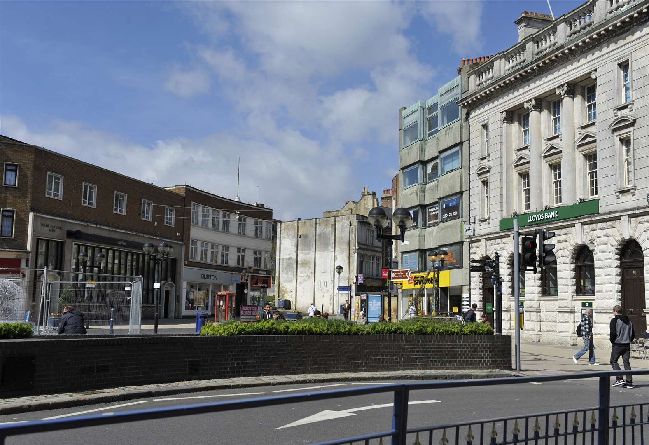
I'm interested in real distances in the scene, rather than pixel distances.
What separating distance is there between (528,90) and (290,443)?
33.2 meters

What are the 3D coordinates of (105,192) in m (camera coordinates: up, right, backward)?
(2.15, -15.79, -46.12)

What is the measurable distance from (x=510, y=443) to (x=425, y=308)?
38982 mm

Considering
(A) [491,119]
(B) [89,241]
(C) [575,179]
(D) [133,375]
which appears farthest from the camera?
(B) [89,241]

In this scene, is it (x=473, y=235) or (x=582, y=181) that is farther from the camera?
(x=473, y=235)

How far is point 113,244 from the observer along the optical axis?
4644 cm

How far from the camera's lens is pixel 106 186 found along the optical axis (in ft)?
152

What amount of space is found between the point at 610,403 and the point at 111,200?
148 feet

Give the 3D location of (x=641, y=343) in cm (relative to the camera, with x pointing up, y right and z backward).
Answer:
(-439, 1151, -2327)

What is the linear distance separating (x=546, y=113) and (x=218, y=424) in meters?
32.9

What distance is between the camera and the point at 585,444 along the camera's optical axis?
201 inches

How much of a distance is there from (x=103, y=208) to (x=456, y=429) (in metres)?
44.7

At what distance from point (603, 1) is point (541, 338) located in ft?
52.7

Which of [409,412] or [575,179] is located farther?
[575,179]

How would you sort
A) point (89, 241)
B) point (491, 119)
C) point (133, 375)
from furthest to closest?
point (89, 241) → point (491, 119) → point (133, 375)

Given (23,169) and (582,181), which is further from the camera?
(23,169)

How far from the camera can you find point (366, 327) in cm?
1567

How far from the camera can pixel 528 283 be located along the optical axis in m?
33.2

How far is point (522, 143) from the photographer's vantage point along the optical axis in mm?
35531

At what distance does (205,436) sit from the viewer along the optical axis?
388 cm

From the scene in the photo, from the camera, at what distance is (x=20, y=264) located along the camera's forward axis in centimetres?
3828

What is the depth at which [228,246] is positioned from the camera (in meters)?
61.8

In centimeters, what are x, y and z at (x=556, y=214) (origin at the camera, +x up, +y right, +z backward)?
(37, 1136, -3141)
